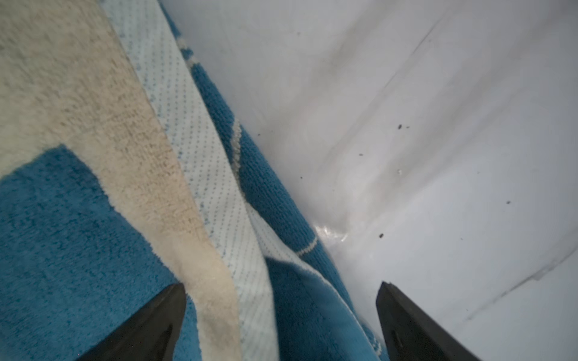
Operator: Compare the point at [144, 41] with the point at [465, 158]: which one is closer to the camera?
Robot: The point at [144, 41].
Operator: Need depth of the point at [221, 138] from the camera. In cm, please.
Robot: ~8.9 cm.
Operator: What's the distance to the point at [289, 172] from the camera position? In cm, please.
Robot: ~10.6 cm.
Operator: Depth of the point at [505, 68] from the viewer? In cm, please.
Robot: ~9.5 cm.
Operator: Say how far the point at [289, 172] is from the point at [221, 138]. In cm, please.
Robot: ~3.7 cm.
Operator: Please report the distance between the lens and the point at [449, 148]. In cm, please.
Robot: ~10.5 cm.
